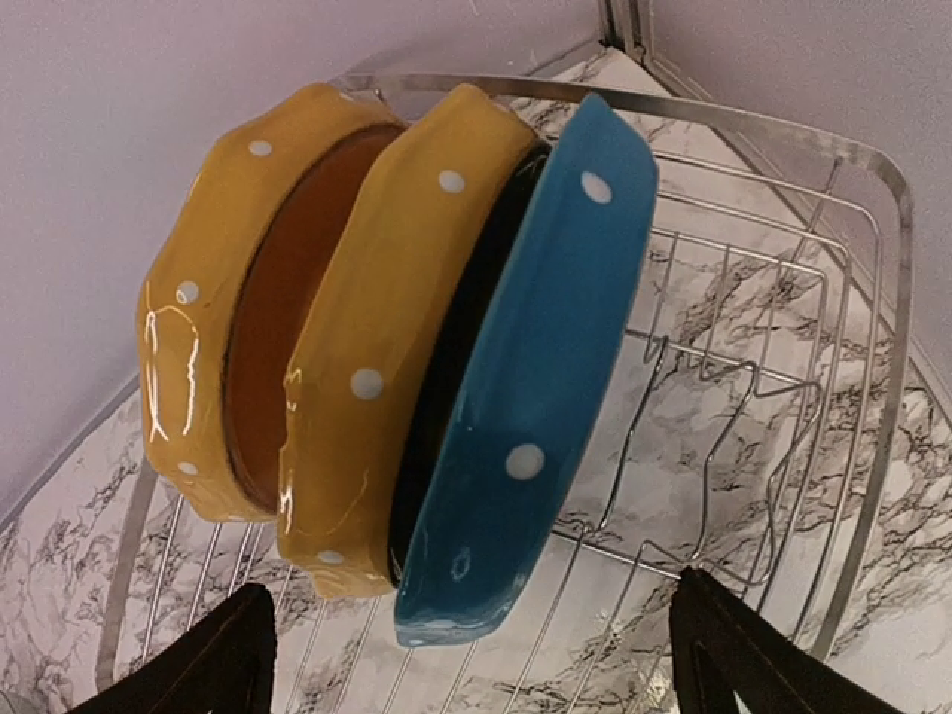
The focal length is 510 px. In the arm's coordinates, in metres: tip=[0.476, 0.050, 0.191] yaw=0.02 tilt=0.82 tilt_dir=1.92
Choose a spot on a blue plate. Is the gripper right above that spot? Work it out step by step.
Blue plate: at (543, 356)
Going straight down, the gripper lands at: (479, 608)
Offset right in the image ~ 0.019 m
Offset up in the image ~ 0.049 m
Image right, in the arm's axes = (cos(yaw), sin(yaw)) = (cos(0.02), sin(0.02)) = (1.000, 0.020)
Image up, in the arm's axes = (-sin(yaw), cos(yaw)) = (-0.020, 1.000)
Move = offset right * image right + offset up * image up = 0.019 * (1.000, 0.020) + 0.049 * (-0.020, 1.000) = (0.018, 0.049) m
Goal = tip + move = (0.476, 0.050) + (0.018, 0.049) = (0.494, 0.099) m
Length of the move = sqrt(0.018**2 + 0.049**2) = 0.052 m
Lined up (within 0.02 m)? 0.052 >= 0.02, so no
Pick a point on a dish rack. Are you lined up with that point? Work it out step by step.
Dish rack: at (711, 357)
Going straight down, the gripper lands at: (479, 608)
Offset right in the image ~ 0.082 m
Offset up in the image ~ 0.096 m
Image right, in the arm's axes = (cos(yaw), sin(yaw)) = (cos(0.02), sin(0.02)) = (1.000, 0.020)
Image up, in the arm's axes = (-sin(yaw), cos(yaw)) = (-0.020, 1.000)
Move = offset right * image right + offset up * image up = 0.082 * (1.000, 0.020) + 0.096 * (-0.020, 1.000) = (0.080, 0.098) m
Goal = tip + move = (0.476, 0.050) + (0.080, 0.098) = (0.556, 0.148) m
Length of the move = sqrt(0.080**2 + 0.098**2) = 0.127 m
Lined up (within 0.02 m)? 0.127 >= 0.02, so no
